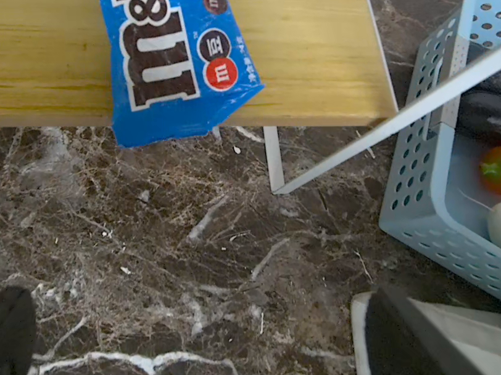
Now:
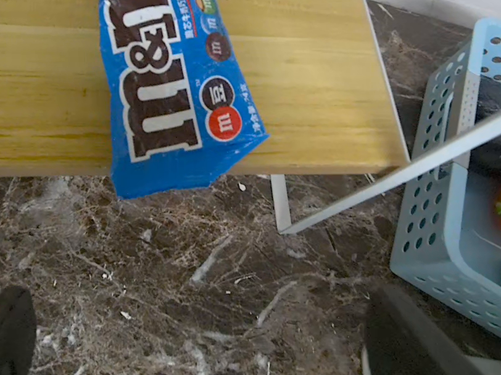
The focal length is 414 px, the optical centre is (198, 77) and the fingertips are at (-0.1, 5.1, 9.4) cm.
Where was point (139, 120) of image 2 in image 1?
[138, 70]
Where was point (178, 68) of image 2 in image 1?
[176, 21]
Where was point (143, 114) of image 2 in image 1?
[143, 64]
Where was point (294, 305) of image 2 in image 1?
[287, 260]
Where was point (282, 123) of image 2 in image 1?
[276, 77]
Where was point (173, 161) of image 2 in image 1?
[171, 109]
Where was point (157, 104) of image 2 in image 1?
[156, 55]
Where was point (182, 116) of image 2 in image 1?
[180, 67]
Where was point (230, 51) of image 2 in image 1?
[227, 5]
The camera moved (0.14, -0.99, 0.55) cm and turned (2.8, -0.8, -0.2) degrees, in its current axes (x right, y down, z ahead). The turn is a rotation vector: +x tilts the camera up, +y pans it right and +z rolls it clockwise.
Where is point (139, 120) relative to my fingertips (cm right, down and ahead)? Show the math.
Match in image 1: (138, 70)
Lens distortion: small, but non-square pixels can throw off triangulation
Depth by eye ≈ 15.6 cm
Right of the camera = (x − centre x) × depth / focal length = (139 − 198) × 15.6 / 414 = -2.2 cm
Down from the camera = (y − centre y) × depth / focal length = (120 − 77) × 15.6 / 414 = 1.6 cm
Offset = (right, down, depth) − fingertips = (-2.2, 1.6, 15.6) − (-0.1, 5.1, 9.4) = (-2.1, -3.5, 6.2) cm
Would closing now pinch that exact spot? no
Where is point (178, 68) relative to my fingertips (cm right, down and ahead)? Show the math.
Match in image 1: (176, 21)
Lens distortion: small, but non-square pixels can throw off triangulation
Depth by eye ≈ 16.0 cm
Right of the camera = (x − centre x) × depth / focal length = (178 − 198) × 16.0 / 414 = -0.8 cm
Down from the camera = (y − centre y) × depth / focal length = (68 − 77) × 16.0 / 414 = -0.3 cm
Offset = (right, down, depth) − fingertips = (-0.8, -0.3, 16.0) − (-0.1, 5.1, 9.4) = (-0.7, -5.4, 6.6) cm
Would closing now pinch that exact spot? no
